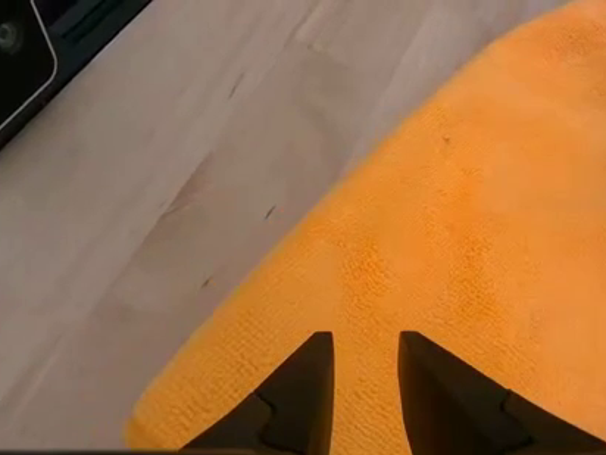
Along the tool axis, the orange towel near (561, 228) sits beyond the tool tip by 10 cm.
Centering the claw on the orange towel means moving it 9 cm right and 0 cm up.
